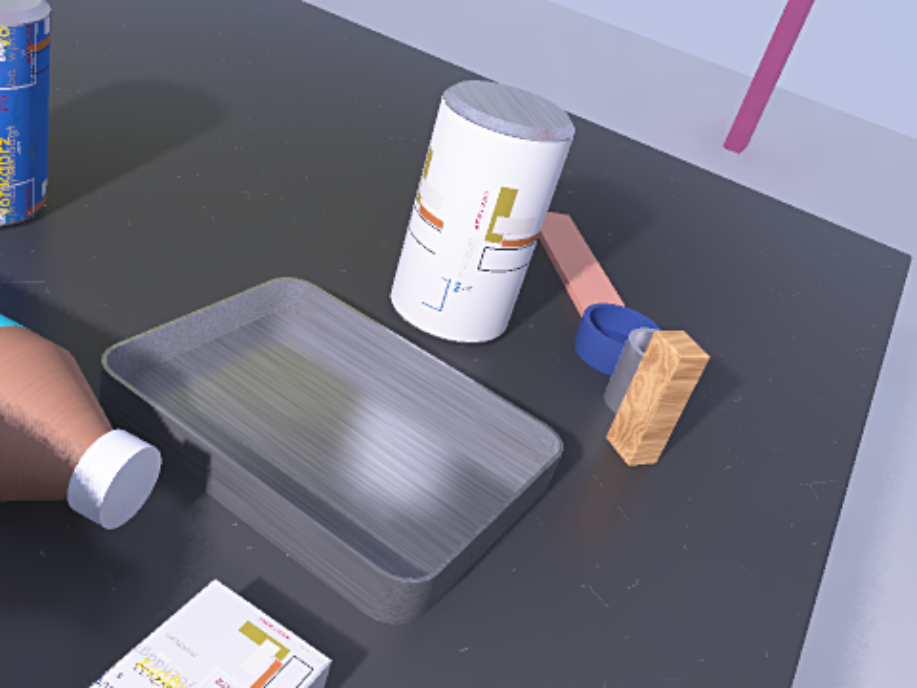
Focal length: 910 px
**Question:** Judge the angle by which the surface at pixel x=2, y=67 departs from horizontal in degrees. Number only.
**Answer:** 90

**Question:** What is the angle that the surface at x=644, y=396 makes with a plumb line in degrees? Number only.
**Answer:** 0

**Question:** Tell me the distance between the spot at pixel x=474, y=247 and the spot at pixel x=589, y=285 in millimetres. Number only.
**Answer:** 145

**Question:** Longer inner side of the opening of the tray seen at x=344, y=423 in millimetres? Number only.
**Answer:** 162

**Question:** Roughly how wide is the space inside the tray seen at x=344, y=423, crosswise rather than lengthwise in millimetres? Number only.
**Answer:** 121

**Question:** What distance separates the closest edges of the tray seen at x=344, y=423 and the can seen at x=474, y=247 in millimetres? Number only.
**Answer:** 38

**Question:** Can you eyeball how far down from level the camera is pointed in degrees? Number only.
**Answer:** 31

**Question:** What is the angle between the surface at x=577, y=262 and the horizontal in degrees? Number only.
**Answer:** 0

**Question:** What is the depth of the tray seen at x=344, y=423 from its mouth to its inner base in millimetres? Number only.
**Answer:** 20

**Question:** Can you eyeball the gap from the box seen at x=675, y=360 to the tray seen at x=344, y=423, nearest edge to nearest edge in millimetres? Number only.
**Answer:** 46

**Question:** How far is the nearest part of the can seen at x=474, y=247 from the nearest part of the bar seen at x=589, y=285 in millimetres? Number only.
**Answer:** 54

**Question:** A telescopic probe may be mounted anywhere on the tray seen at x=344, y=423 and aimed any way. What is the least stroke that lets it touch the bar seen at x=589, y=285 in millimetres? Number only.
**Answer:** 141

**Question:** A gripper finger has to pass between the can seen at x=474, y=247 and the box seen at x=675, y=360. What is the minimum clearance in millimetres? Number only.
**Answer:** 82

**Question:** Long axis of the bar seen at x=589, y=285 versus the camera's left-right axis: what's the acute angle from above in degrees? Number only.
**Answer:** 79

